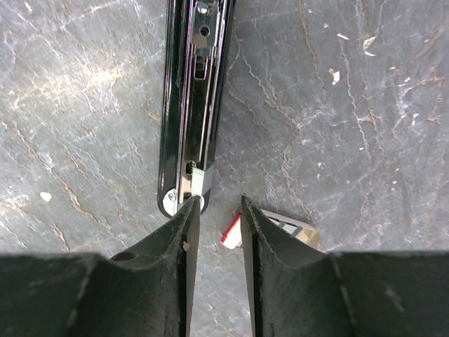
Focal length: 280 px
Ignoring left-right and up-down, how far ahead of the fingers along the gripper's pointing direction is the small white crumb located at (x=45, y=196)? Answer in inches. Just the number. 0.9
The gripper must shift which way to line up with the small white crumb located at (x=45, y=196), left or right? left
